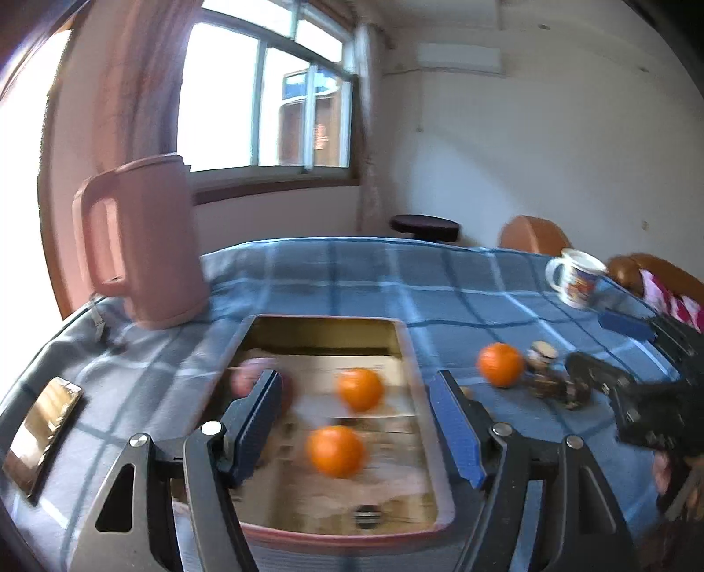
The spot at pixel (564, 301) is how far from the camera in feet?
1.4ft
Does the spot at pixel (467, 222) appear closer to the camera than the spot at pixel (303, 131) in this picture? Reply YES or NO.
NO
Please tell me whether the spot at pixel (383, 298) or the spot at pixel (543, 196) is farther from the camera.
The spot at pixel (543, 196)
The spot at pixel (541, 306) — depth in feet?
1.3ft
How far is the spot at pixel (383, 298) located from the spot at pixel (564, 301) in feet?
1.3ft
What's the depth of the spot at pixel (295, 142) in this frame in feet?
5.3ft
